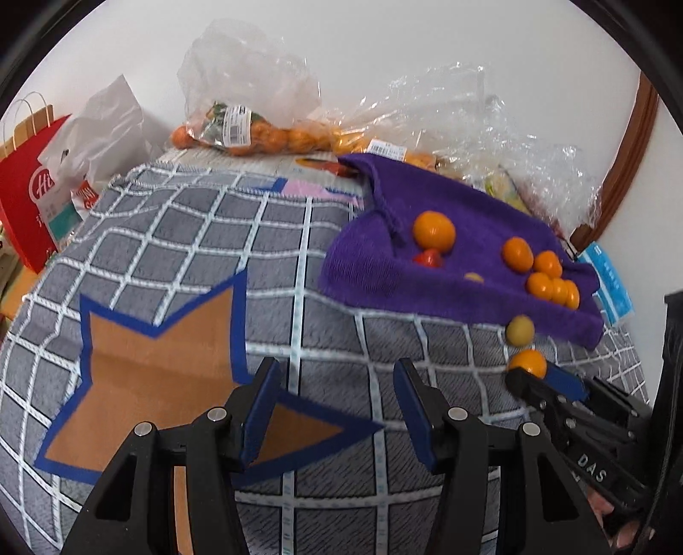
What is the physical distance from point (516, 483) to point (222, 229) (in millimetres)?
229

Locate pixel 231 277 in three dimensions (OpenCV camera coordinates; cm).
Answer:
(-7.0, -1.2, 16.3)

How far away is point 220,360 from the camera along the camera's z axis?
125mm

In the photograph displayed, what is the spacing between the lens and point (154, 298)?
0.449 feet

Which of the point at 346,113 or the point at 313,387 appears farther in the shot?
the point at 346,113

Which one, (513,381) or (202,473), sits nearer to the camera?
(202,473)

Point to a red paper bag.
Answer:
(26,197)

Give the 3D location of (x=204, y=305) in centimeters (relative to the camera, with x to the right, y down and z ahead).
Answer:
(-8.0, 0.6, 14.3)

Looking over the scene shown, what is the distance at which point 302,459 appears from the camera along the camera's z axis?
0.103 m

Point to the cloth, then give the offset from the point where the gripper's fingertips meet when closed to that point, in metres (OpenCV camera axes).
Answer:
[214,239], offset (-0.094, -0.078, 0.053)

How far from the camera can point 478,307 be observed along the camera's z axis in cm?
17.6

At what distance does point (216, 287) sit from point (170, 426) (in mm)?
90

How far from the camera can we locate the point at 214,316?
14.0 cm

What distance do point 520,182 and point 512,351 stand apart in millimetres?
328

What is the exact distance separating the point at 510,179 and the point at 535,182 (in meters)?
0.048

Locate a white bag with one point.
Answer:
(103,128)

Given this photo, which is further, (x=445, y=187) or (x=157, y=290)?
(x=445, y=187)

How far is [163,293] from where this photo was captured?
0.142 meters

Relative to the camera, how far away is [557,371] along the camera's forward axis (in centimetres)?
14.4

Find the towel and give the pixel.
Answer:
(453, 265)

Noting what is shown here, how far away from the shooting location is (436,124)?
325mm
